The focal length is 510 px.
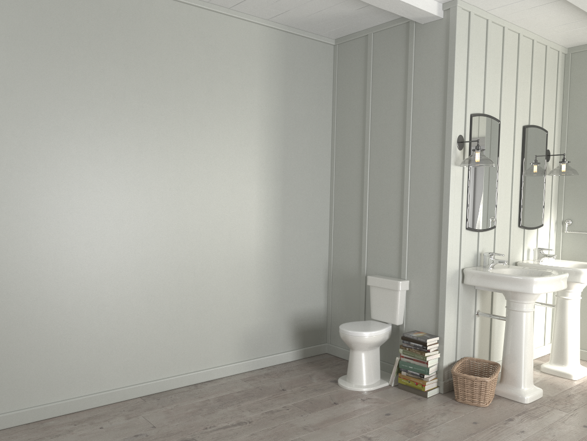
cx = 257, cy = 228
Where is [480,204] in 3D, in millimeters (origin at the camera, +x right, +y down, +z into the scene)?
(1670, -178, 3810)

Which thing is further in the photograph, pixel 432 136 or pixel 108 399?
pixel 432 136

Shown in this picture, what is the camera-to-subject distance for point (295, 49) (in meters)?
4.18

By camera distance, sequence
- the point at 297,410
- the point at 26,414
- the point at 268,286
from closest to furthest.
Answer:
the point at 26,414
the point at 297,410
the point at 268,286

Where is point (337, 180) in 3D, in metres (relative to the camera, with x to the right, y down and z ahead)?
(0.70, -0.42, 4.45)

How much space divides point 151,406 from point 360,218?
2.20 meters

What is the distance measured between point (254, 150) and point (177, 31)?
1.03 metres

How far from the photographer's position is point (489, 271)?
145 inches

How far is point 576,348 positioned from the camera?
4064 mm

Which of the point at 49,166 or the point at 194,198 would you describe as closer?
the point at 49,166

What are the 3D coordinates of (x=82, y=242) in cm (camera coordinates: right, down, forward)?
(-111, 9, 320)

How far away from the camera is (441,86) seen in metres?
3.62

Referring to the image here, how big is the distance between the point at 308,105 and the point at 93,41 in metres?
1.84

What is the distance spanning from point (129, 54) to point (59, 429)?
2367 mm

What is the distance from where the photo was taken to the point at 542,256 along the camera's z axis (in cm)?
426

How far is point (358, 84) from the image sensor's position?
167 inches

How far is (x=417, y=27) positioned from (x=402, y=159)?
0.98 m

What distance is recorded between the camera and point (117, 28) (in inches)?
129

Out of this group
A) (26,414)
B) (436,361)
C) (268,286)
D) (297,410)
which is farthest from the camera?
(268,286)

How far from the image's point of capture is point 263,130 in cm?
403

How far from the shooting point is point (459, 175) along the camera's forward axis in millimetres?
3651

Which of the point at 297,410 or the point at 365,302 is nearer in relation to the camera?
the point at 297,410

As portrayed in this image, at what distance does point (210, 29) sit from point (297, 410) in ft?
8.94
